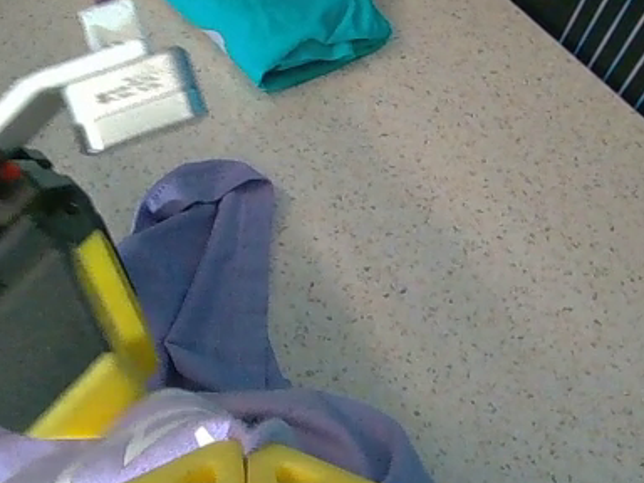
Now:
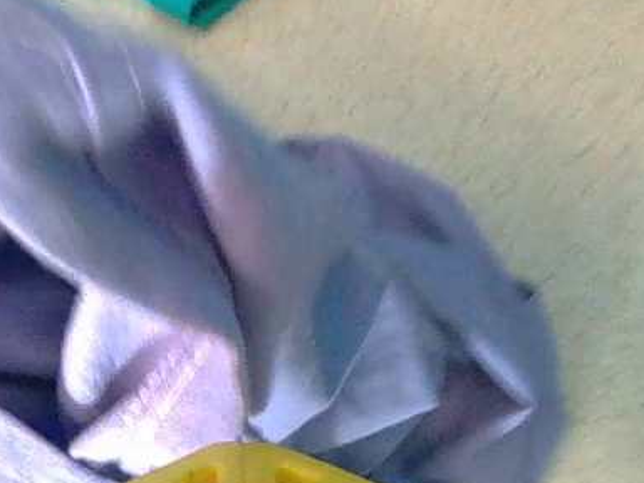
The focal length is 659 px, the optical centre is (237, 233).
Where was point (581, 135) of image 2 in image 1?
[565, 295]
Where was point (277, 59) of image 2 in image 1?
[324, 141]
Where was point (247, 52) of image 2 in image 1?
[300, 126]
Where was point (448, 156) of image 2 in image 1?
[444, 275]
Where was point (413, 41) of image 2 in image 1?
[446, 165]
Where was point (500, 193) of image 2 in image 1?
[478, 322]
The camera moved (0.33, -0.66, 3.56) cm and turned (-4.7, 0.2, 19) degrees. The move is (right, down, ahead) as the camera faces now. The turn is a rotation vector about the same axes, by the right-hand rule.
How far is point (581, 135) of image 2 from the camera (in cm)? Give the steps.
Same point in image 1: (565, 295)
Lens distortion: small
With the camera's turn undone = (565, 295) rotated by (4.7, -0.2, -19) degrees = (556, 132)
Shift in x = 556 − 581 = -25 px
Pixels from centre = 556 − 237 = 319 px
Depth = (focal length × move right − pixels from centre × move ahead) ÷ shift = (659 × 0.33 − 319 × 3.56) ÷ (-25) = (217.47 − 1135.64) ÷ (-25) = -918.17 ÷ (-25) = 36.7 cm
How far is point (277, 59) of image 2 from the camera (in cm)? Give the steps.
Same point in image 1: (324, 141)
Lens distortion: small
With the camera's turn undone = (324, 141) rotated by (4.7, -0.2, -19) degrees = (279, 63)
Shift in y = 63 − 59 = 4 px, too small to triangulate
Depth by eye ≈ 44.4 cm
